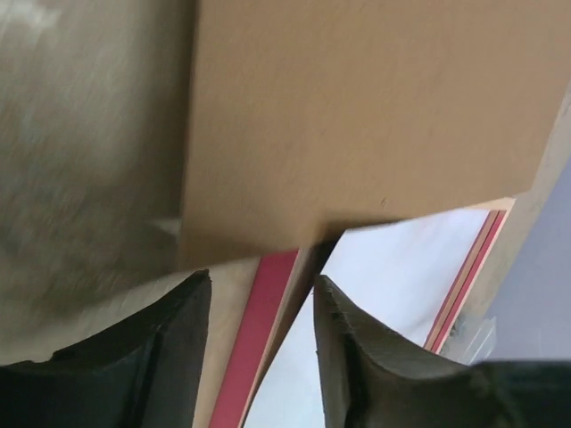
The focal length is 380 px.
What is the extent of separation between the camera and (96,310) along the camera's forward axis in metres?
0.131

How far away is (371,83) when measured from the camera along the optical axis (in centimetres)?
16.6

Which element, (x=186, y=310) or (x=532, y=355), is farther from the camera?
(x=532, y=355)

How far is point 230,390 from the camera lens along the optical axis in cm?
20.0

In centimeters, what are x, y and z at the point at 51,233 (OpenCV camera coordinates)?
(-6.8, 0.6, 11.0)

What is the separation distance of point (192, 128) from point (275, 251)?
0.233ft

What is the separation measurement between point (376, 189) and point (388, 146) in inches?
0.92

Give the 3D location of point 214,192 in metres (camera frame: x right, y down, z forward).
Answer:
(-0.025, -0.008, 0.135)

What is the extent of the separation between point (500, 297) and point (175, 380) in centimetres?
79.0

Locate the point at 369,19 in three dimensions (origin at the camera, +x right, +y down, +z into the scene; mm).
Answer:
(33, -76, 150)

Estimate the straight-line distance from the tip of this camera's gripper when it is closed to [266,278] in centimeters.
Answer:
3.2

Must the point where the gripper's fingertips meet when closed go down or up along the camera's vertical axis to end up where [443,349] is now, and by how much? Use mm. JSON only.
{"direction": "down", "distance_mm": 161}

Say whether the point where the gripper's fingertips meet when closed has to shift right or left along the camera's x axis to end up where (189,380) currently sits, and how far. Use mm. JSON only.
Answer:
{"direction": "left", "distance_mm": 19}

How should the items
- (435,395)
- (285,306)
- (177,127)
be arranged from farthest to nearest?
(285,306), (177,127), (435,395)

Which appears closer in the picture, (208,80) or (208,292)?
(208,80)

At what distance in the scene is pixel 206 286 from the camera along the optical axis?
13.6 centimetres

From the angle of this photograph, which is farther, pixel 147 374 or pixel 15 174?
pixel 15 174

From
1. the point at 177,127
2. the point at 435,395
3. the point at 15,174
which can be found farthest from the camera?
the point at 177,127

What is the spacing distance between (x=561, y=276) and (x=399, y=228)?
23.79 inches

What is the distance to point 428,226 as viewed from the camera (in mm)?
286

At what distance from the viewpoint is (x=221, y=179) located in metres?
0.135

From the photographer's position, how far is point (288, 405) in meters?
0.262

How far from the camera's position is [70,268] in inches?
4.67

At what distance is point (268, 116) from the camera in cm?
13.7

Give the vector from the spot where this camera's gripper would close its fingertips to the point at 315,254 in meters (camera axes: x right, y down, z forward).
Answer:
(0.024, -0.005, 0.044)

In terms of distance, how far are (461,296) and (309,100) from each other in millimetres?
364
